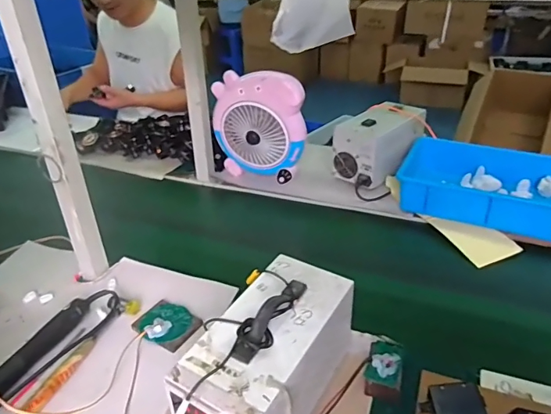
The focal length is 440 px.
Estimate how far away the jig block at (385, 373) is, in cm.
66.4
